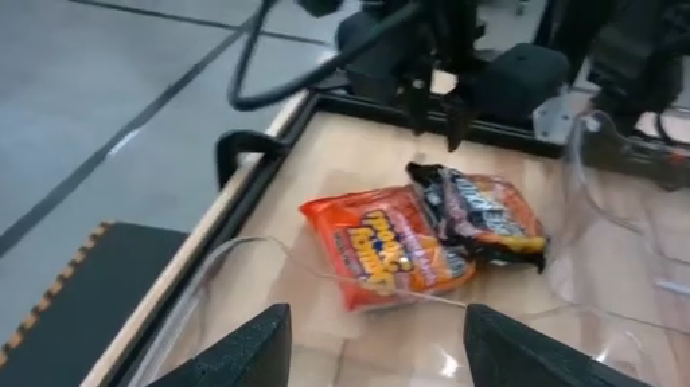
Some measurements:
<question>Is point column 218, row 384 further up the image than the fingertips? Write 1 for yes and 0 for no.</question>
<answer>0</answer>
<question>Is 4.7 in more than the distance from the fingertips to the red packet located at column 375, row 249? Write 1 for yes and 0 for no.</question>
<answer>0</answer>
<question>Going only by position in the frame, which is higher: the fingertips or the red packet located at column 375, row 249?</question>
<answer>the red packet located at column 375, row 249</answer>
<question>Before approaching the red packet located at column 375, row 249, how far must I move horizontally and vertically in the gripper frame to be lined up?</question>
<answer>right: 0.8 in; down: 2.9 in</answer>
